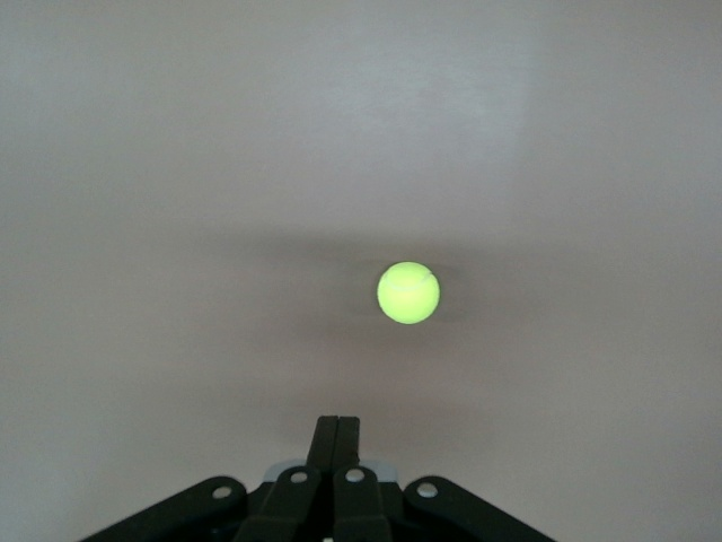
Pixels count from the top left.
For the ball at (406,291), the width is 64 millimetres.
